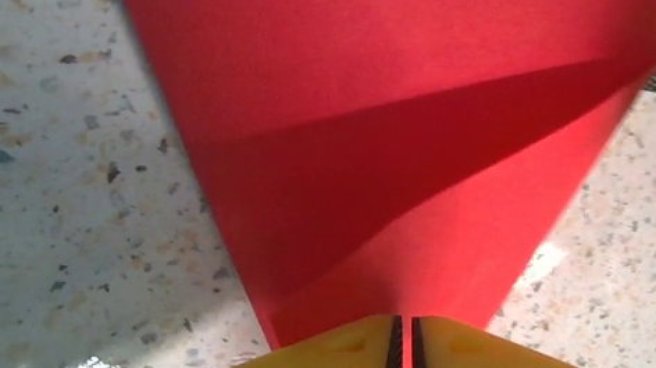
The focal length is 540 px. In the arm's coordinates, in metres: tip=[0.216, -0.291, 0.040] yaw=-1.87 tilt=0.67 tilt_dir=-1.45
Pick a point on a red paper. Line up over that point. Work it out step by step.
Red paper: pixel (395, 10)
Spot straight below the gripper: (341, 287)
Gap right in the picture ≈ 0.010 m
Gap up in the picture ≈ 0.056 m
Picture right, in the arm's axes = (cos(yaw), sin(yaw)) = (cos(-1.87), sin(-1.87)) = (-0.295, -0.956)
Picture up, in the arm's axes = (-sin(yaw), cos(yaw)) = (0.956, -0.295)
Move = gap right × picture right + gap up × picture up = 0.010 × (-0.295, -0.956) + 0.056 × (0.956, -0.295) = (0.051, -0.026) m
New position = tip + move = (0.216, -0.291) + (0.051, -0.026) = (0.267, -0.317) m
Length of the move = √(0.051² + (-0.026)²) = 0.057 m
Lined up already (within 0.02 m)? 0.057 ≥ 0.02, so no
